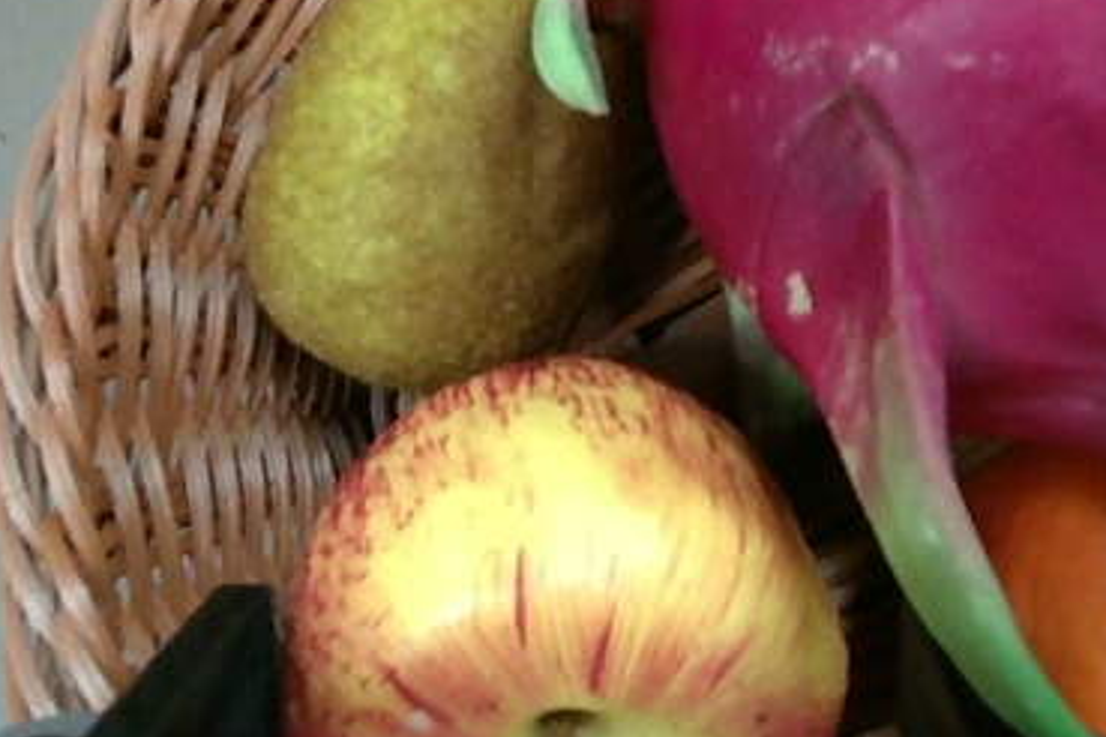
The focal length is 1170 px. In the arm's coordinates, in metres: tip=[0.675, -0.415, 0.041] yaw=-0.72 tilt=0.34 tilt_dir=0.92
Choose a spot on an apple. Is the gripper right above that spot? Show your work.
Apple: pixel (570, 651)
Spot straight below the gripper: (589, 670)
Offset right in the picture: about 0.001 m
Offset up in the picture: about 0.006 m
Picture right, in the arm's axes = (cos(yaw), sin(yaw)) = (cos(-0.72), sin(-0.72)) = (0.752, -0.659)
Picture up, in the arm's axes = (-sin(yaw), cos(yaw)) = (0.659, 0.752)
Move = offset right * picture right + offset up * picture up = 0.001 * (0.752, -0.659) + 0.006 * (0.659, 0.752) = (0.005, 0.004) m
Target = tip + move = (0.675, -0.415) + (0.005, 0.004) = (0.680, -0.411) m
Distance to move = sqrt(0.005^2 + 0.004^2) = 0.006 m
Lined up (within 0.02 m)? 0.006 < 0.02, so yes
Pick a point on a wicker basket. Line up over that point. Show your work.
Wicker basket: pixel (169, 444)
Spot straight below the gripper: (589, 670)
Offset right in the picture: about -0.057 m
Offset up in the picture: about 0.032 m
Picture right, in the arm's axes = (cos(yaw), sin(yaw)) = (cos(-0.72), sin(-0.72)) = (0.752, -0.659)
Picture up, in the arm's axes = (-sin(yaw), cos(yaw)) = (0.659, 0.752)
Move = offset right * picture right + offset up * picture up = -0.057 * (0.752, -0.659) + 0.032 * (0.659, 0.752) = (-0.022, 0.062) m
Target = tip + move = (0.675, -0.415) + (-0.022, 0.062) = (0.653, -0.353) m
Distance to move = sqrt((-0.022)^2 + 0.062^2) = 0.066 m
Lined up already (within 0.02 m)? 0.066 >= 0.02, so no
